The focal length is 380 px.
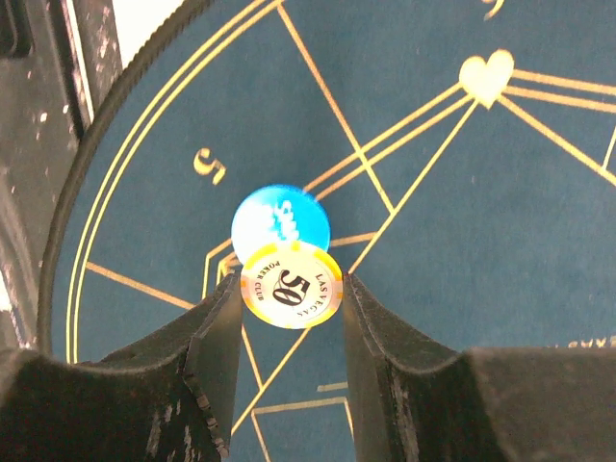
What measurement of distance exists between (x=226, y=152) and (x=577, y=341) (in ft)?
0.704

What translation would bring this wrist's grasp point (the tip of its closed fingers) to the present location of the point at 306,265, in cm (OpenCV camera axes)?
(0.4, -0.8, -1.0)

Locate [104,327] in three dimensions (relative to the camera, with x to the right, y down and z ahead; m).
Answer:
(-0.123, 0.056, 0.222)

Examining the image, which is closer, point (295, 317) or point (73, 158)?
point (295, 317)

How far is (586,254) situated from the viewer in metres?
0.191

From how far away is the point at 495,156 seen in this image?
0.179 metres

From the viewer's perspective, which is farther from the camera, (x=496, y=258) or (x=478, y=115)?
(x=496, y=258)

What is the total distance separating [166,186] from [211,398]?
0.136m

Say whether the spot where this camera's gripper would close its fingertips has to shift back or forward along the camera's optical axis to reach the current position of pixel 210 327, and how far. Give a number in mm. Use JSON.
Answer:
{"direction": "back", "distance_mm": 57}

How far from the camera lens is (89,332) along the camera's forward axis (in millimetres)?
224

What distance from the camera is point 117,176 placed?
0.193 metres

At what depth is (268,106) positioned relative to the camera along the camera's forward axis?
0.586 ft

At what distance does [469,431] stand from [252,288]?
11.6cm

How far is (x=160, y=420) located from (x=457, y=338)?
187 millimetres

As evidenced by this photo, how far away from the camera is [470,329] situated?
0.683 ft

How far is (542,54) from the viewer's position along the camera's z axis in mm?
165

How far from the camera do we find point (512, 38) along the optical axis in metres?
0.163

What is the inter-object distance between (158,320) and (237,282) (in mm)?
108

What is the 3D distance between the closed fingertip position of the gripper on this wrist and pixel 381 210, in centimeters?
6.7

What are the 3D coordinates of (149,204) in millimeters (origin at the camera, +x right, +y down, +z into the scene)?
(-85, -15, 197)

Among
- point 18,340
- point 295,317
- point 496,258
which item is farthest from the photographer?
point 18,340

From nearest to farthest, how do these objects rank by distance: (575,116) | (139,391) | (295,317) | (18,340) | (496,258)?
(139,391), (295,317), (575,116), (496,258), (18,340)

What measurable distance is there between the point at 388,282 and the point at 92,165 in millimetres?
166

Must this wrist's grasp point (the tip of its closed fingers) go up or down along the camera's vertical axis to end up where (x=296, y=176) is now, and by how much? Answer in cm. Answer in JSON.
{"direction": "up", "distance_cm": 4.8}

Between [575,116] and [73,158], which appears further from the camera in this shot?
[73,158]

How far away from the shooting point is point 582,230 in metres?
0.188

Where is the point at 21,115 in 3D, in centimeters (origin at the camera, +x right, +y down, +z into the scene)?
(-14.8, -6.1, 19.1)
